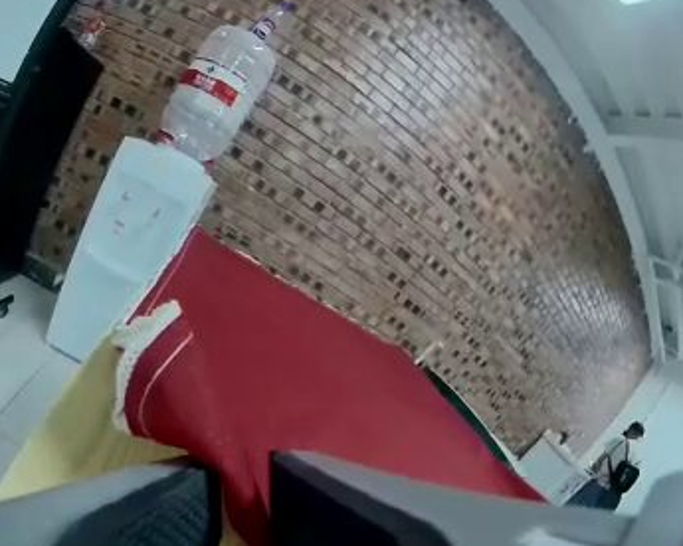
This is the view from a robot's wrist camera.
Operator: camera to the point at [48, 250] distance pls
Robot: 94.0 cm
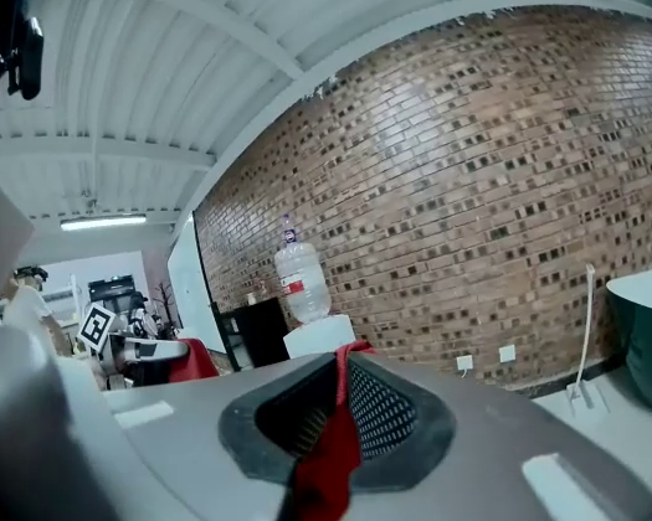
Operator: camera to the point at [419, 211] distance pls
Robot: 89.9 cm
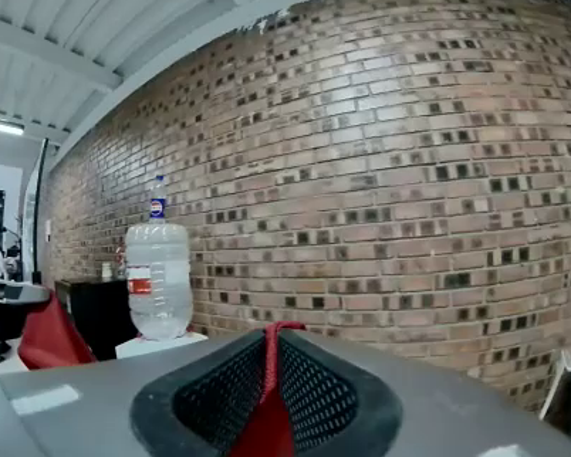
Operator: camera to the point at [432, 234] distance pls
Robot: 63.8 cm
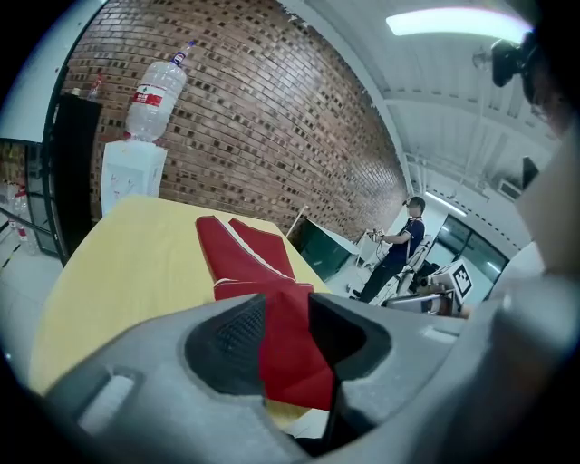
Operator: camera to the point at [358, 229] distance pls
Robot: 276.5 cm
